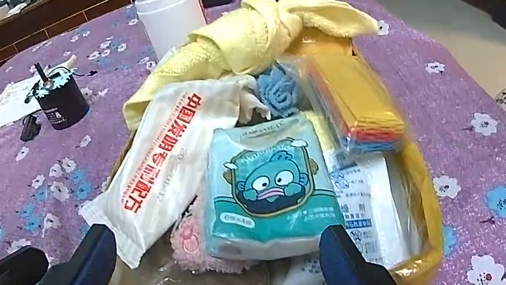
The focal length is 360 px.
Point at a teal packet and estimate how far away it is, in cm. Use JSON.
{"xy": [270, 197], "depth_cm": 14.7}
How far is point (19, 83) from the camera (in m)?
0.66
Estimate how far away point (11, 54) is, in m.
1.42
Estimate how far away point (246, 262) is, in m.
0.16
